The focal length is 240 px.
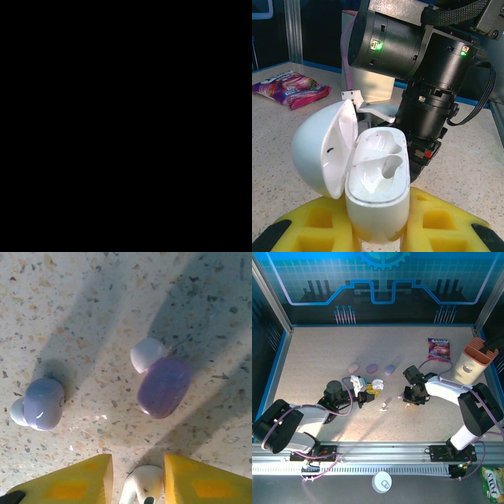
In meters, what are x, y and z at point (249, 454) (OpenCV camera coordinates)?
(0.048, 0.030, 0.090)

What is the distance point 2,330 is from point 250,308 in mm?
92

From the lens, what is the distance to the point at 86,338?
8.9 centimetres

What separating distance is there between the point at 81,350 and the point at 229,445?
2.68 inches

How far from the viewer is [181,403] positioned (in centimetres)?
8.9

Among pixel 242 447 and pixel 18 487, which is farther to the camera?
pixel 242 447

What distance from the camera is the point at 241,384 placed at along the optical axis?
3.18 inches

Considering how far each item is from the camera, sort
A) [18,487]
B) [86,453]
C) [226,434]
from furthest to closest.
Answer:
[86,453] > [226,434] > [18,487]

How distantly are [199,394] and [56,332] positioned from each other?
59 mm

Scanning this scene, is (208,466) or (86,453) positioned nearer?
(208,466)

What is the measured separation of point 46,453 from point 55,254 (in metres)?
0.09

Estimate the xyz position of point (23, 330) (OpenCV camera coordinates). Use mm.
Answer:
(-40, -19, 94)

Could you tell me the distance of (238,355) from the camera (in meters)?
0.08

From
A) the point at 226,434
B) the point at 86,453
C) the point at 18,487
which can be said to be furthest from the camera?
the point at 86,453

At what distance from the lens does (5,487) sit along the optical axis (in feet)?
0.44

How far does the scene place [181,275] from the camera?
74 mm

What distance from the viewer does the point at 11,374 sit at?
0.10 meters

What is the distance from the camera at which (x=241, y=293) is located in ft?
0.23

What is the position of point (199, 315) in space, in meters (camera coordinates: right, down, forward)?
(0.024, -0.020, 0.076)

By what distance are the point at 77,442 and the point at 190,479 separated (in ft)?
0.19

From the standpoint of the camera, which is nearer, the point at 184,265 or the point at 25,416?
the point at 184,265

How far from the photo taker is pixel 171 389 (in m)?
0.07
